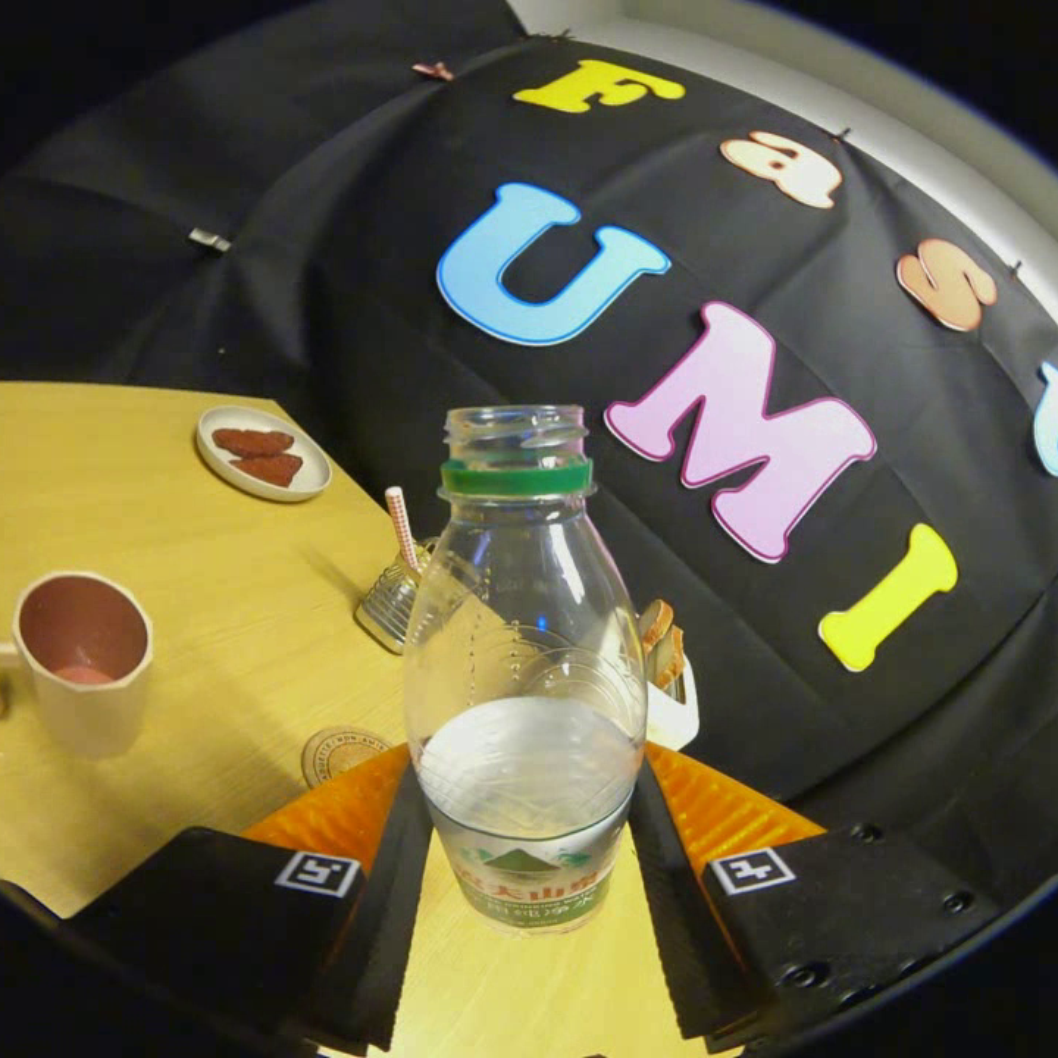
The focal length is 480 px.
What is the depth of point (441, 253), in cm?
65.1
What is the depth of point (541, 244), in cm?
62.0
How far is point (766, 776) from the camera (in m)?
0.741
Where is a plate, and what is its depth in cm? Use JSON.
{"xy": [224, 416], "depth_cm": 59.3}
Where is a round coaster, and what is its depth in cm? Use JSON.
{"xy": [341, 747], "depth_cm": 31.1}
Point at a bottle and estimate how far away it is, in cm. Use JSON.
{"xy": [525, 666], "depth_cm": 9.0}
